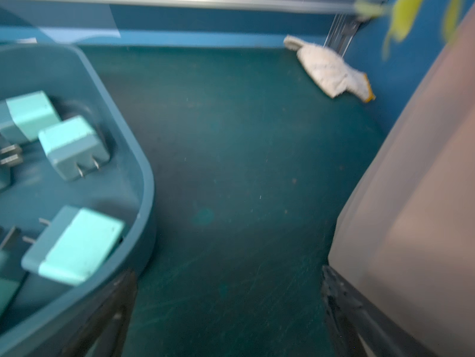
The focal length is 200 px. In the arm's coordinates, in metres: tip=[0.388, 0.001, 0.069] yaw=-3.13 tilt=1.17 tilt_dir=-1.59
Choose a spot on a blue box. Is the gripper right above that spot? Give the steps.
Blue box: pixel (144, 200)
Going straight down, the gripper lands at: (225, 308)
Error right in the picture ≈ -0.053 m
Error up in the picture ≈ 0.041 m
Picture right, in the arm's axes = (cos(yaw), sin(yaw)) = (cos(-3.13), sin(-3.13)) = (-1.000, -0.012)
Picture up, in the arm's axes = (-sin(yaw), cos(yaw)) = (0.012, -1.000)
Move = error right * picture right + error up * picture up = -0.053 * (-1.000, -0.012) + 0.041 * (0.012, -1.000) = (0.053, -0.040) m
Target = tip + move = (0.388, 0.001) + (0.053, -0.040) = (0.441, -0.039) m
Length of the move = sqrt(0.053^2 + (-0.040)^2) = 0.066 m
Lined up (within 0.02 m)? 0.066 >= 0.02, so no
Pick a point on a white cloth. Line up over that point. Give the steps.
White cloth: pixel (328, 71)
Going straight down, the gripper lands at: (225, 308)
Error right in the picture ≈ 0.171 m
Error up in the picture ≈ 0.315 m
Picture right, in the arm's axes = (cos(yaw), sin(yaw)) = (cos(-3.13), sin(-3.13)) = (-1.000, -0.012)
Picture up, in the arm's axes = (-sin(yaw), cos(yaw)) = (0.012, -1.000)
Move = error right * picture right + error up * picture up = 0.171 * (-1.000, -0.012) + 0.315 * (0.012, -1.000) = (-0.167, -0.317) m
Target = tip + move = (0.388, 0.001) + (-0.167, -0.317) = (0.221, -0.316) m
Length of the move = sqrt((-0.167)^2 + (-0.317)^2) = 0.358 m
Lined up already (within 0.02 m)? 0.358 >= 0.02, so no
